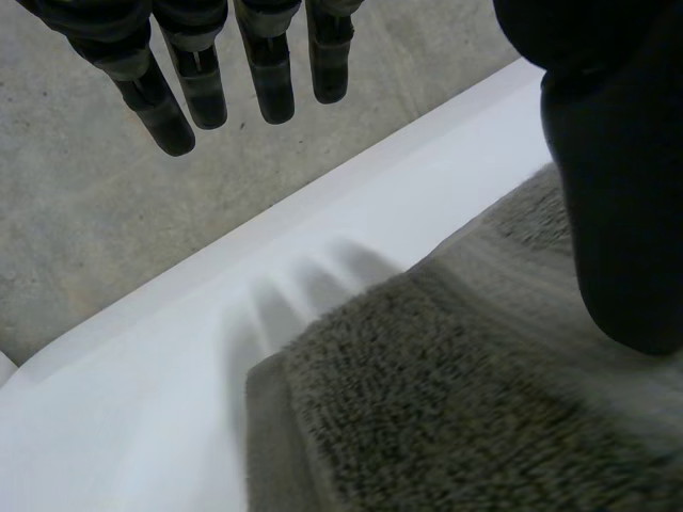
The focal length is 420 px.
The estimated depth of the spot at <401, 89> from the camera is 54.4 cm.
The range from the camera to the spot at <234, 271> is 35.9 cm.
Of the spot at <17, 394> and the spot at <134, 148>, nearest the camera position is the spot at <17, 394>.
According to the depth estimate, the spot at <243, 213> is 51.4 cm from the camera.
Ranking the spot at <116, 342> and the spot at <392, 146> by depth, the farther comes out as the spot at <392, 146>.
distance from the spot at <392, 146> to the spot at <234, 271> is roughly 23.7 cm
